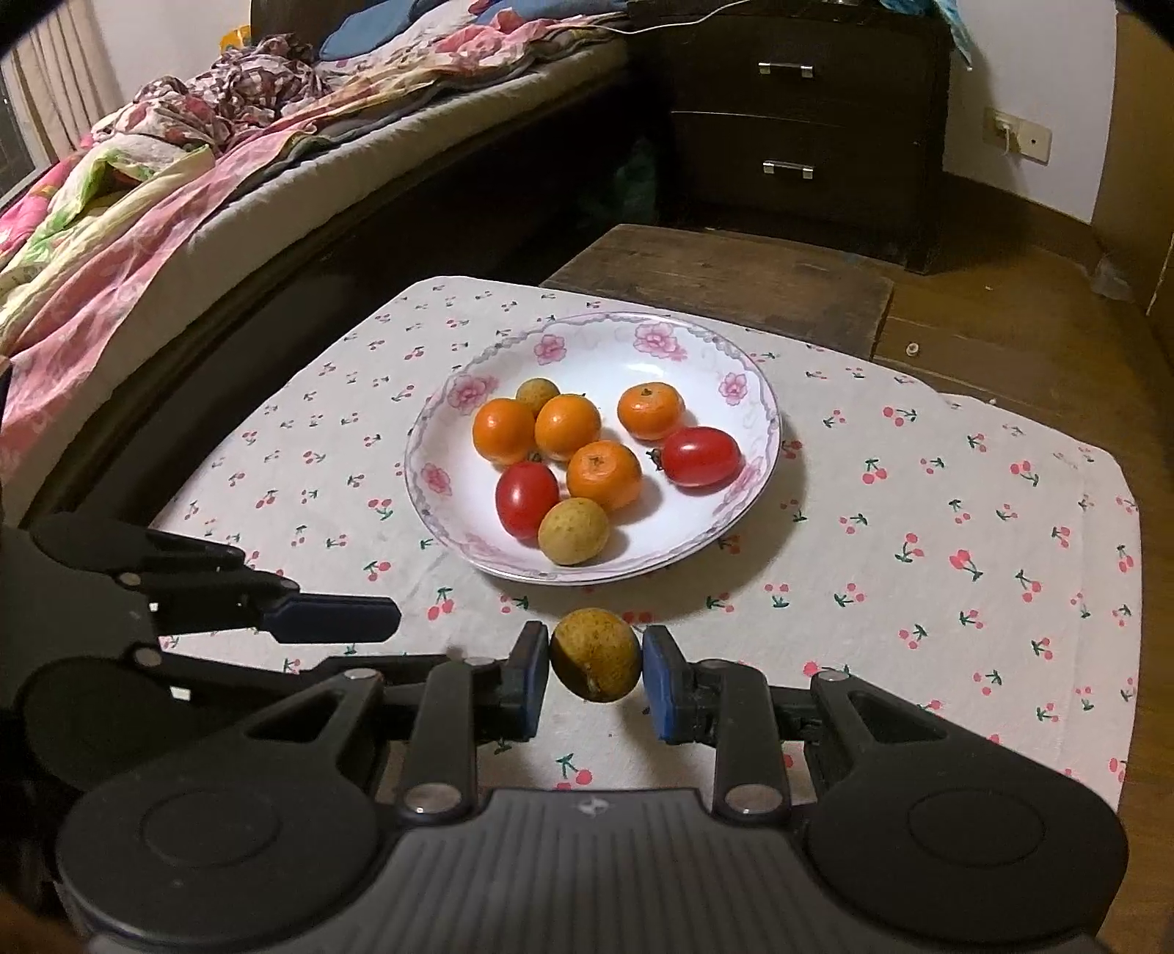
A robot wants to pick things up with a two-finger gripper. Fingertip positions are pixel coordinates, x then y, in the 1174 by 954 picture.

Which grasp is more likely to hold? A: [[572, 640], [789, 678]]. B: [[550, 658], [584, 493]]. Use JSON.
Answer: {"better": "B", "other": "slips"}

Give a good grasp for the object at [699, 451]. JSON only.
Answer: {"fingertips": [[617, 456], [793, 466]]}

